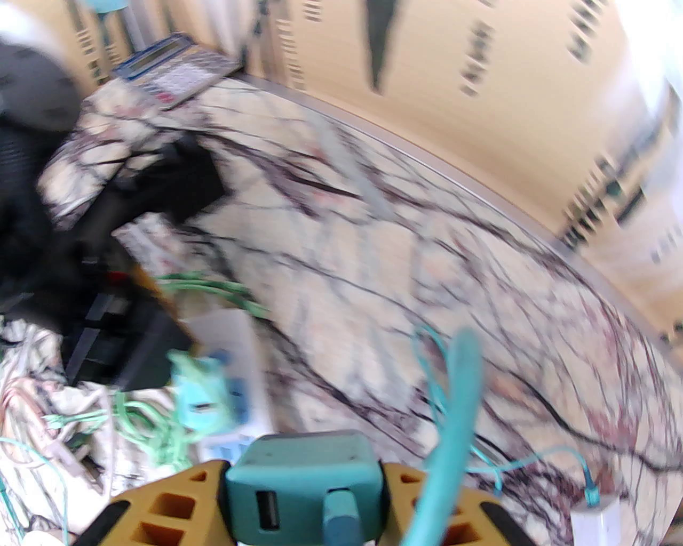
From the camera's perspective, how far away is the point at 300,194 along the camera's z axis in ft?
1.106

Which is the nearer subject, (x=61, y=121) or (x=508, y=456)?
(x=61, y=121)

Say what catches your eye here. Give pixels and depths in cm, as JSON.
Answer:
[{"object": "teal square charger plug", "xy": [304, 479], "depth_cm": 7.5}]

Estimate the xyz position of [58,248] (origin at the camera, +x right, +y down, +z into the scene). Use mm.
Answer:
(-124, -14, 145)

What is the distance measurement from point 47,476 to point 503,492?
396 mm

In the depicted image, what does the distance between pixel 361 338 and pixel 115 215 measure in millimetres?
193

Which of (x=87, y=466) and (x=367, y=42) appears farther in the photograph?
(x=367, y=42)

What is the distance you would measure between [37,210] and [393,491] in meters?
0.171

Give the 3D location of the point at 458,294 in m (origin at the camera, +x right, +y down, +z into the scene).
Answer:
(0.125, 0.015, 0.280)

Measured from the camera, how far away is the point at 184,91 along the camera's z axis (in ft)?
1.395

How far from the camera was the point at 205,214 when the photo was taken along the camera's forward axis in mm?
334

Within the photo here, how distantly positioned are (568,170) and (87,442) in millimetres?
498

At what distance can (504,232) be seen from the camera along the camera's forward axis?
304mm

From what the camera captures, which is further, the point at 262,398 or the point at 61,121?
the point at 262,398

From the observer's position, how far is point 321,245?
0.310 meters

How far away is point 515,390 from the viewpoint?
23.8 cm

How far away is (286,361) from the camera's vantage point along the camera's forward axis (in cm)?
26.6

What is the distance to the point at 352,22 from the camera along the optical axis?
29.7 cm
